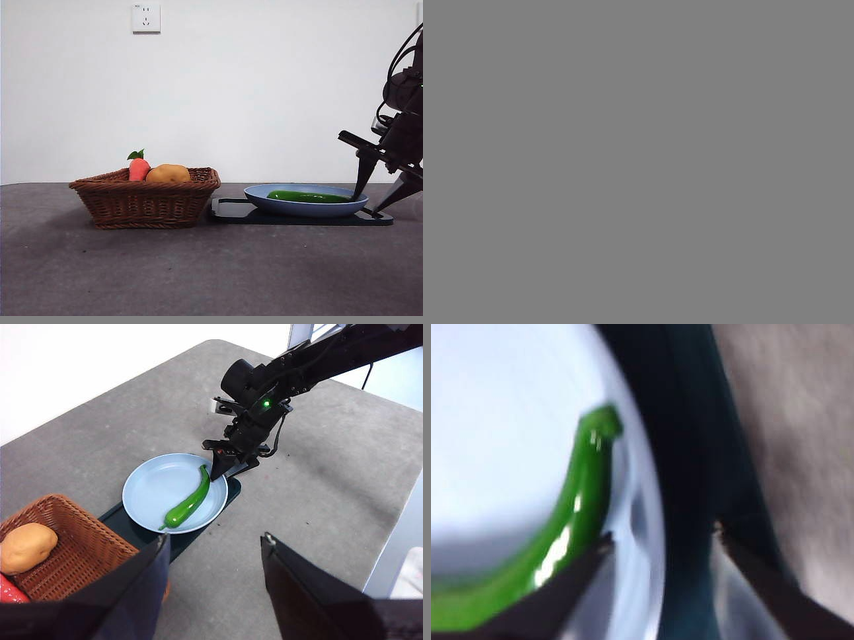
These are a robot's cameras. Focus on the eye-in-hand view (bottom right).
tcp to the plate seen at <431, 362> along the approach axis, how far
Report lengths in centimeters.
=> ~6.6 cm.
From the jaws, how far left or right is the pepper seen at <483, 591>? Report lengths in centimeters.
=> 5.8 cm left.
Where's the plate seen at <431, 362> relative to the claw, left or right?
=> Left.
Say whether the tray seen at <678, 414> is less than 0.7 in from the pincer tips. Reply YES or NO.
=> NO.
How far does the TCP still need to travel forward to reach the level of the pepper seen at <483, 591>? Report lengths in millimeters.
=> ~17 mm.
